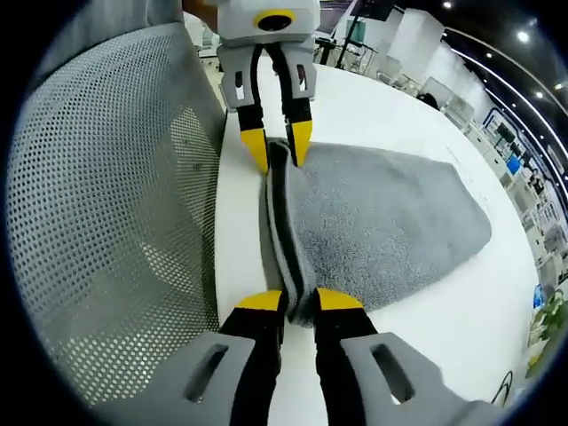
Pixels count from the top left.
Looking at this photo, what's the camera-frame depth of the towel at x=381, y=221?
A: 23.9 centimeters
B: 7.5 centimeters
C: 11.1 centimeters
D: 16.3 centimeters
D
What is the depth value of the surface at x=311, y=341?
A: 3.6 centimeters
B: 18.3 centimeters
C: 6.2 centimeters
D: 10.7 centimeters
D
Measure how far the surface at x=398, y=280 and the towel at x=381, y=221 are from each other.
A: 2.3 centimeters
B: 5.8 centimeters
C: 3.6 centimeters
B
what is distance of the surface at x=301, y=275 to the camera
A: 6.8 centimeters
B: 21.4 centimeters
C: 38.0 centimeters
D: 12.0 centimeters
D
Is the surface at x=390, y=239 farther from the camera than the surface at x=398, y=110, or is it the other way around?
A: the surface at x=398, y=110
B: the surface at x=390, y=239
A
